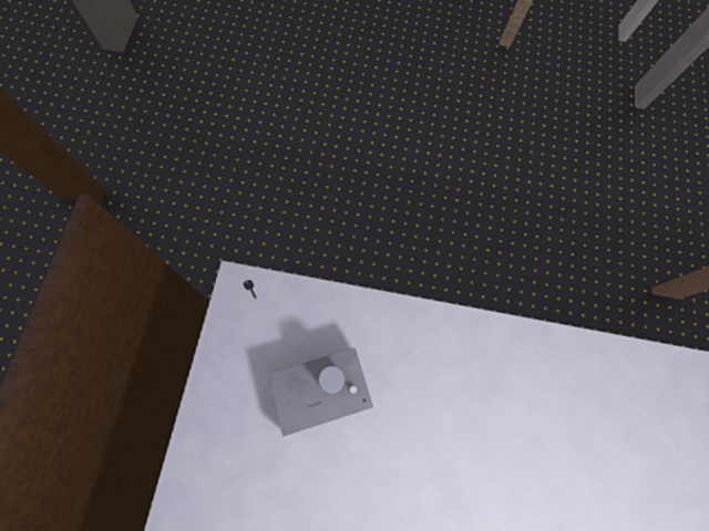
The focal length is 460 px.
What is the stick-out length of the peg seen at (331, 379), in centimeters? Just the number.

5.7

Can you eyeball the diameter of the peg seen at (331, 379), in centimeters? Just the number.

5.1

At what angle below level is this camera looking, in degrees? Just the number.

72

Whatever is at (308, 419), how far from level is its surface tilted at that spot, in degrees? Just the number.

0

